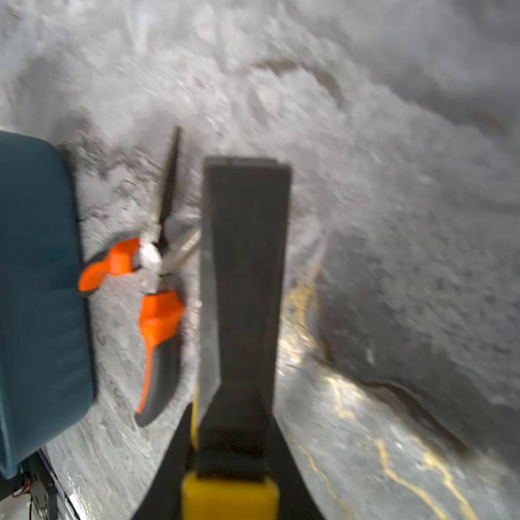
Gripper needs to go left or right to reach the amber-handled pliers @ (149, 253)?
left
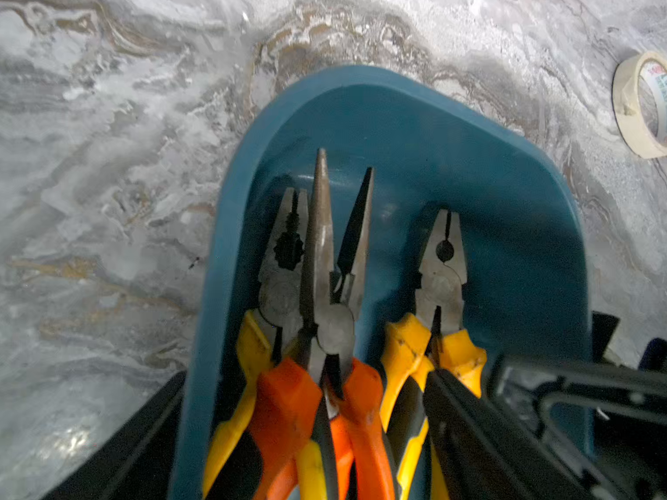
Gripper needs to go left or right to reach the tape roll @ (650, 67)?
right
